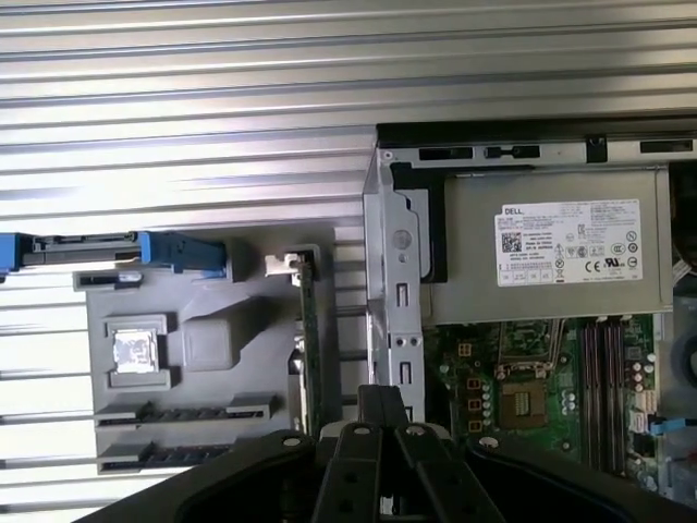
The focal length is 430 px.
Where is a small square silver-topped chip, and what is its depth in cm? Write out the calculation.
Location: (134, 345)
Edge pixels: (113, 351), (157, 351)
Span in the image = 157 - 113 = 44 px
Real span ≈ 3.6 cm
Depth = focal length × real span / span in the image = 430 × 3.6 / 44 = 35.2 cm
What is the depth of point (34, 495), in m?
0.38
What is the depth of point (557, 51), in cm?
37.1
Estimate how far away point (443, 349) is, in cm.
36.2
